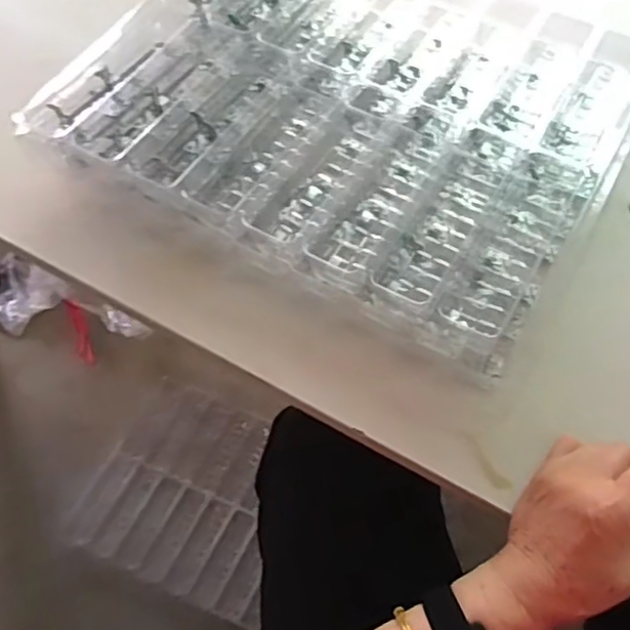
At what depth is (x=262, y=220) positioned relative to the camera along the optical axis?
0.495m

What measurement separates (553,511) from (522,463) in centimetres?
6.1

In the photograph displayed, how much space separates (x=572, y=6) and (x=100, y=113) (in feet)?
2.149

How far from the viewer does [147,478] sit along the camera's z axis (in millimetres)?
1204

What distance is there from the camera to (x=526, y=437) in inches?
17.48

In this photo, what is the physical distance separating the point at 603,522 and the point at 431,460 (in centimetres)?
13.5

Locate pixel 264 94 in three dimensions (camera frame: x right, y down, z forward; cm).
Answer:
(-3.6, -18.7, 54.7)

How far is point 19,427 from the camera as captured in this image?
1.313 meters

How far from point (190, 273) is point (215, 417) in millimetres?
747

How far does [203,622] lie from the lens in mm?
1069

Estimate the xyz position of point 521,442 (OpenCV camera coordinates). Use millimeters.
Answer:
(158, 96, 442)

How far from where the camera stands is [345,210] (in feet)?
1.607

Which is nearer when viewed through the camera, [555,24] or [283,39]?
[555,24]

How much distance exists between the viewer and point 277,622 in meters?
0.569

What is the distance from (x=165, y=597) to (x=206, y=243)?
2.552 feet

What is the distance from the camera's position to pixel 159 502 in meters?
1.180

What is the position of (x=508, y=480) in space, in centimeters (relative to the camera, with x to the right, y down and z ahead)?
(14.3, 12.1, 42.8)

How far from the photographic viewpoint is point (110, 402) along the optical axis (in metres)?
1.305

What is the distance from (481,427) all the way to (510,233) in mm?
155
